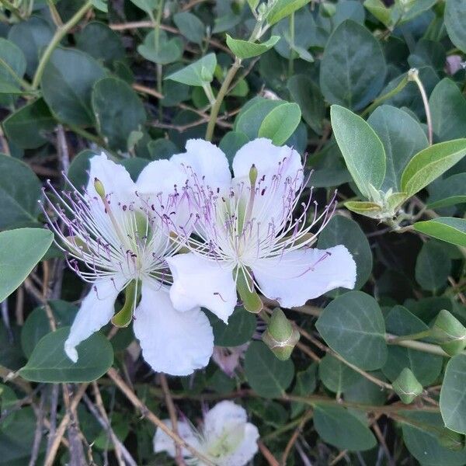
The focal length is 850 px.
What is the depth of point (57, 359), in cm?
31.4
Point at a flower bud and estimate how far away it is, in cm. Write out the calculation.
Pixel: (280, 335)
Opposite edges: (276, 307), (284, 359)
Size in the image = sqrt((284 - 276)^2 + (359 - 307)^2) = 53 px
Actual size ≈ 1.8 cm
Depth = focal length * actual size / size in the image = 850 * 1.8 / 53 = 28.9 cm
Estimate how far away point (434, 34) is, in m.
0.381
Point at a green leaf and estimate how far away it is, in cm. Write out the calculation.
Pixel: (62, 366)
Opposite edges: (19, 370), (113, 353)
Size in the image = sqrt((113 - 19)^2 + (370 - 353)^2) = 96 px
Actual size ≈ 3.5 cm
Depth = focal length * actual size / size in the image = 850 * 3.5 / 96 = 31.0 cm
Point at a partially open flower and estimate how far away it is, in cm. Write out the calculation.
Pixel: (128, 267)
Opposite edges: (91, 160), (178, 374)
Size in the image = sqrt((178 - 91)^2 + (374 - 160)^2) = 231 px
Actual size ≈ 8.3 cm
Depth = focal length * actual size / size in the image = 850 * 8.3 / 231 = 30.5 cm
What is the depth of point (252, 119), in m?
0.309
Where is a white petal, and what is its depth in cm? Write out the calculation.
Pixel: (304, 274)
Opposite edges: (257, 282), (355, 266)
Size in the image = sqrt((355 - 257)^2 + (282 - 266)^2) = 99 px
Actual size ≈ 3.4 cm
Depth = focal length * actual size / size in the image = 850 * 3.4 / 99 = 29.2 cm
